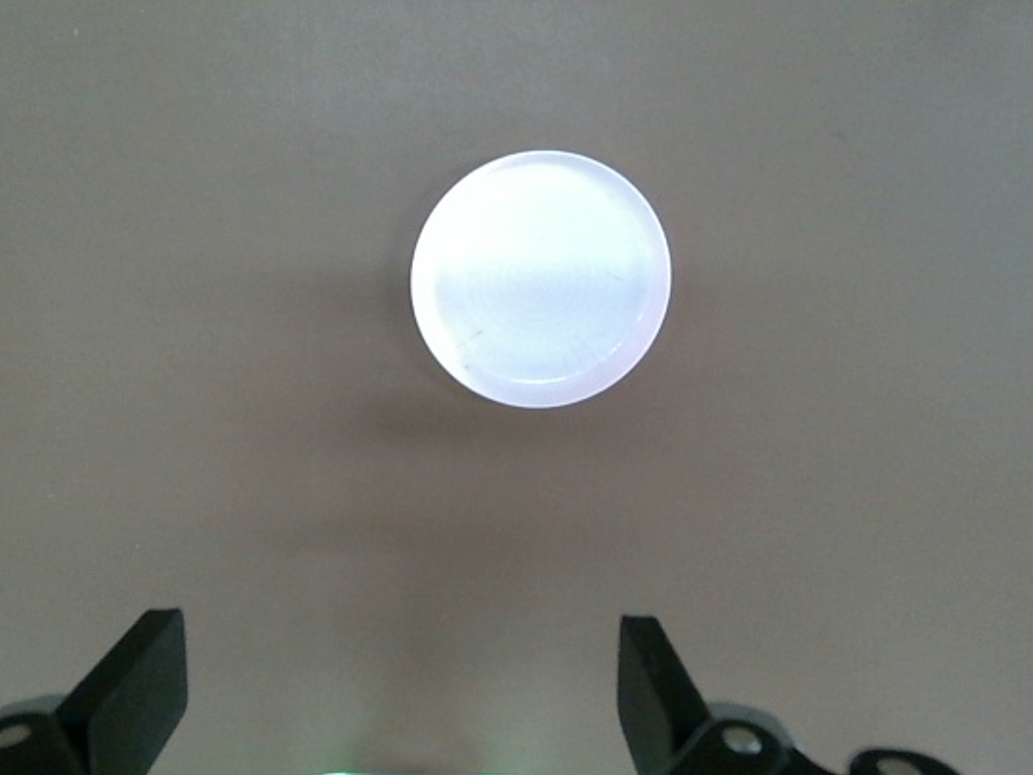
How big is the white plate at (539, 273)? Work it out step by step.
True size ~ 18.6 cm
Edge pixels: (449, 371), (633, 187)
Size in the image = sqrt((633 - 449)**2 + (371 - 187)**2) = 260 px
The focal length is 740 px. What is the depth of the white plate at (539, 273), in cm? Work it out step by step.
Distance from the camera = focal length * true size / size in the image = 740 * 18.6 / 260 = 52.9 cm
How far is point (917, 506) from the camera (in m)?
0.598
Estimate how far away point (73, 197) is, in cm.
52.8
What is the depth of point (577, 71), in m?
0.506
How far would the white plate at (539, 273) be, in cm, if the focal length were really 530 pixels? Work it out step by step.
Distance from the camera = focal length * true size / size in the image = 530 * 18.6 / 260 = 37.9 cm
